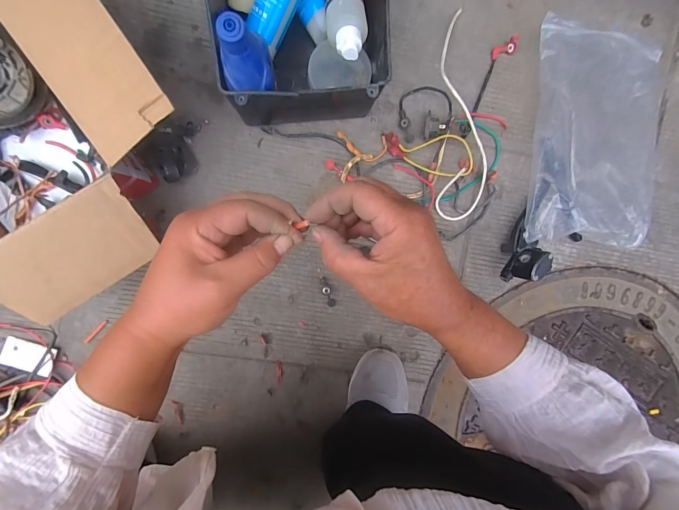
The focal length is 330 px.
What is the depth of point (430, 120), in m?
0.486
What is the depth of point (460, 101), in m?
0.470
